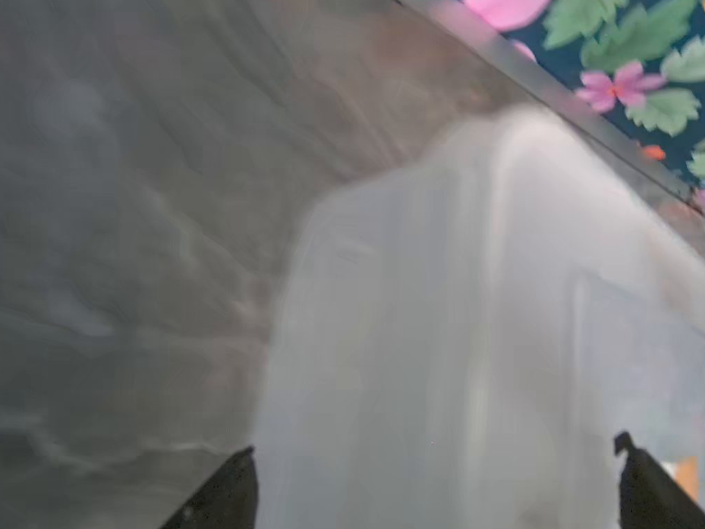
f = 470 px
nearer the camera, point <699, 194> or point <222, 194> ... point <222, 194>
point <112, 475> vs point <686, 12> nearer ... point <112, 475>
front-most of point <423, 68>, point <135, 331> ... point <135, 331>
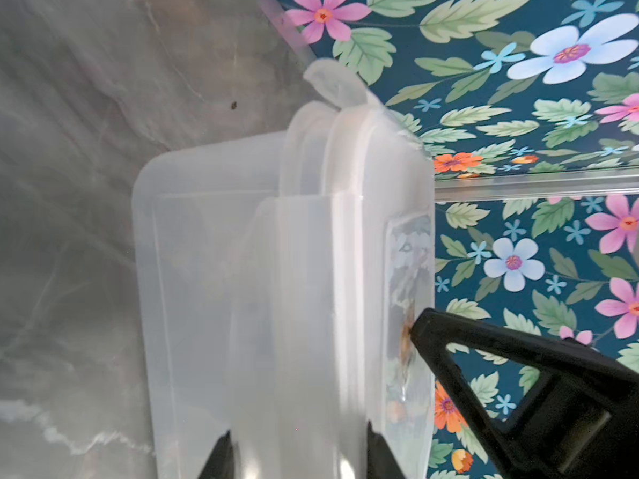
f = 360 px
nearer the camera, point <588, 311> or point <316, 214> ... point <316, 214>
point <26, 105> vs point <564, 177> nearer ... point <26, 105>
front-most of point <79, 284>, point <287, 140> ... point <287, 140>
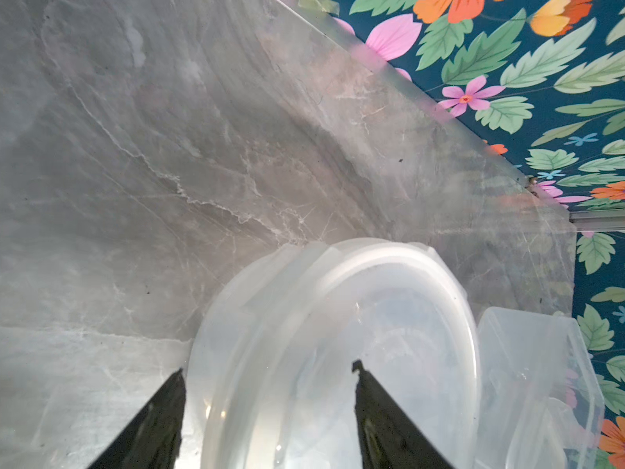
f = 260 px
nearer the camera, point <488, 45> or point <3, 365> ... point <3, 365>
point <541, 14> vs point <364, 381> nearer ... point <364, 381>
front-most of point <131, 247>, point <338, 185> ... point <131, 247>
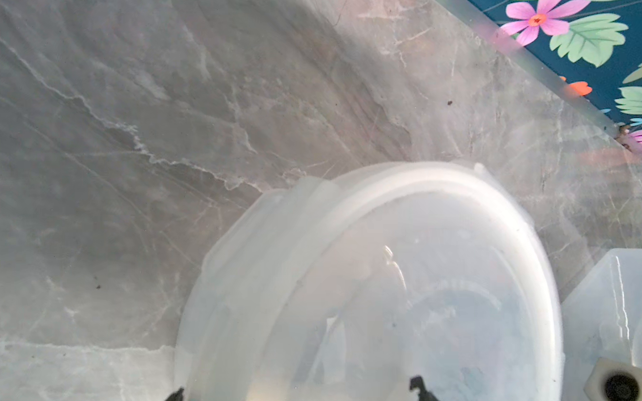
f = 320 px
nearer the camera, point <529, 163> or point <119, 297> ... point <119, 297>
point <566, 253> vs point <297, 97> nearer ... point <297, 97>
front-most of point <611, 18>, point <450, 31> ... point <450, 31>
